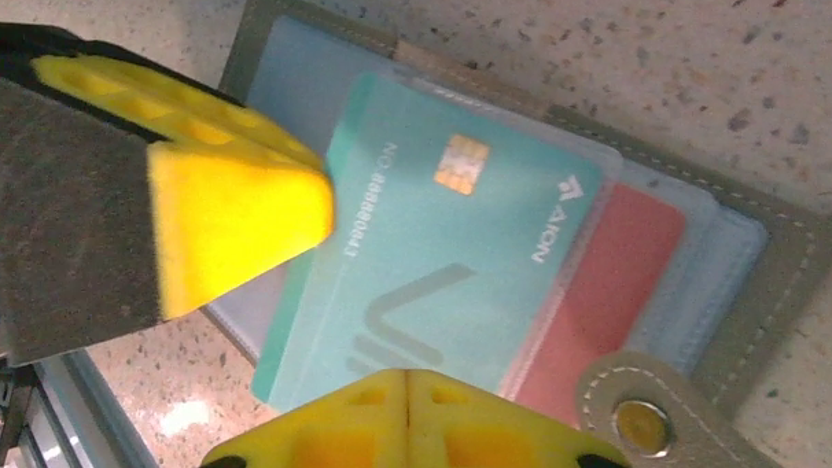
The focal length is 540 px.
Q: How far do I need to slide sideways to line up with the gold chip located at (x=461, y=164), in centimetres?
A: Right 1.1 centimetres.
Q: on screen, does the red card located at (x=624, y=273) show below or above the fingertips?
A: Above.
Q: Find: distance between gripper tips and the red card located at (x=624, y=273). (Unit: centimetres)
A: 4.7 centimetres.
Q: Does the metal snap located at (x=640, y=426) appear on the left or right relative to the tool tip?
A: Right.
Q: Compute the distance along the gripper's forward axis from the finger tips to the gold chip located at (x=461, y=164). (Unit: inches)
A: 1.3 inches.
